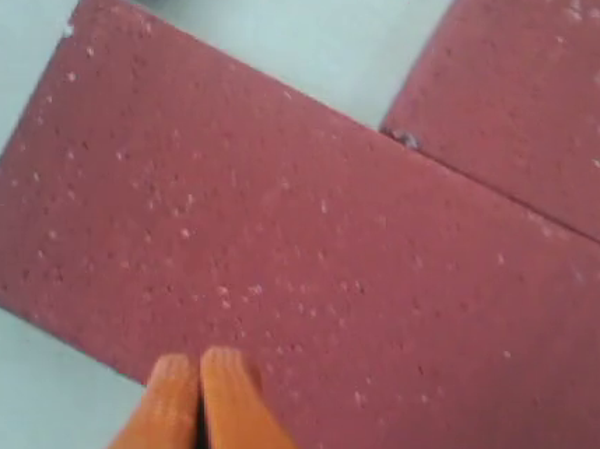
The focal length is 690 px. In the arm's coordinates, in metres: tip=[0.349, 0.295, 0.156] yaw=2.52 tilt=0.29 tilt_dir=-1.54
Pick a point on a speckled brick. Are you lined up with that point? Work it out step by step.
Speckled brick: pixel (320, 279)
Where the gripper would land: (259, 269)
Error right in the image: about 0.021 m
Error up in the image: about -0.002 m
Image right, in the arm's axes = (cos(yaw), sin(yaw)) = (cos(2.52), sin(2.52)) = (-0.813, 0.582)
Image up, in the arm's axes = (-sin(yaw), cos(yaw)) = (-0.582, -0.813)
Move = error right * image right + error up * image up = 0.021 * (-0.813, 0.582) + (-0.002) * (-0.582, -0.813) = (-0.016, 0.014) m
Goal = tip + move = (0.349, 0.295) + (-0.016, 0.014) = (0.333, 0.309) m
Distance to move = sqrt((-0.016)^2 + 0.014^2) = 0.021 m
Lined up (within 0.02 m)? 0.021 >= 0.02, so no
